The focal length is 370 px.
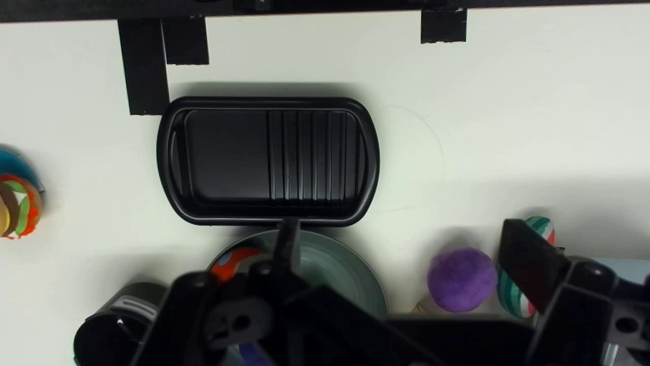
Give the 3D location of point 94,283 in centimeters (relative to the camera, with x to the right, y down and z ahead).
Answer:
(-32.6, 14.0, 52.3)

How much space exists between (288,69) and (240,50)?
5.9 cm

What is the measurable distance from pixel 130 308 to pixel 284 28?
37.1 cm

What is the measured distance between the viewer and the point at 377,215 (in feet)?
1.559

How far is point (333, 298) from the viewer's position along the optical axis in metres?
0.095

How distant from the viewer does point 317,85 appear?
436mm

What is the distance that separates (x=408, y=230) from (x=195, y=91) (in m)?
0.314

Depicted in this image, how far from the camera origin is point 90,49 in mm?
436

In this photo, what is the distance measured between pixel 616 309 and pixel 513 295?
1.259 ft

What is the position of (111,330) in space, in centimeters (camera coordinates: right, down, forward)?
(-28.6, 19.5, 49.6)

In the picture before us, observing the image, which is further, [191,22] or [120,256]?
[120,256]

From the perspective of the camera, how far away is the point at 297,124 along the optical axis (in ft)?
1.453

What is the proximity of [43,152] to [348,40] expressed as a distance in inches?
15.98

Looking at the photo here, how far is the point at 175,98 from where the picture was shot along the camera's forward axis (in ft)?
1.468

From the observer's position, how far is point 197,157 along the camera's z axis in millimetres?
460

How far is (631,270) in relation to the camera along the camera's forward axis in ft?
1.519

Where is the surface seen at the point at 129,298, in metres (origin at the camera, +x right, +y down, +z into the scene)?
(-0.236, 0.137, 0.447)

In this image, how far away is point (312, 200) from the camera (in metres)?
0.467

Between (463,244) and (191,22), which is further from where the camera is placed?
(463,244)

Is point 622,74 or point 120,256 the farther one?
point 120,256

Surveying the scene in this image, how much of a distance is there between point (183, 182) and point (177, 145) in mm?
46
